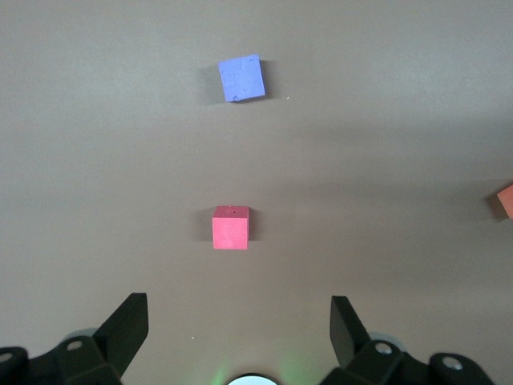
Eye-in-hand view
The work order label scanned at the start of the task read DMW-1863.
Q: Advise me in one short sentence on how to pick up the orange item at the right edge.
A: Move right until all of it is in view, then grip it gently by two opposite sides.
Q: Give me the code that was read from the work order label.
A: DMW-1863
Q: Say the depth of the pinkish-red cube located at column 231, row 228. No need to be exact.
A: Approximately 53 centimetres
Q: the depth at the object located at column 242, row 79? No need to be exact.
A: Approximately 47 centimetres
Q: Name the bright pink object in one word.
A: Cube
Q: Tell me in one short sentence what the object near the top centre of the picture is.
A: It is a blue cube.
